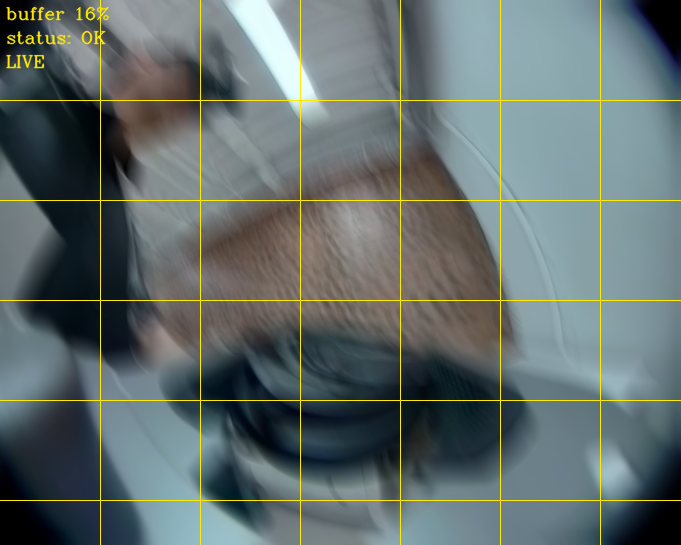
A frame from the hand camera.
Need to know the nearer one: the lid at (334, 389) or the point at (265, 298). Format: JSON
{"value": "lid at (334, 389)"}
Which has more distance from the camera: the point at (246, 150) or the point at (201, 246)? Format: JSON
{"value": "point at (201, 246)"}
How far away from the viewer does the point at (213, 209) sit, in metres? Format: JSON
{"value_m": 2.16}
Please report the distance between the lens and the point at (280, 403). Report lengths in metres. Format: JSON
{"value_m": 0.07}
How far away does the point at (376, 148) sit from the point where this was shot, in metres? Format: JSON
{"value_m": 1.39}
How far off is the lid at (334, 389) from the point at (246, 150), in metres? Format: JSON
{"value_m": 1.86}
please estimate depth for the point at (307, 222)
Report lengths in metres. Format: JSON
{"value_m": 1.40}
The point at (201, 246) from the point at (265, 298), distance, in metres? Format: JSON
{"value_m": 1.50}
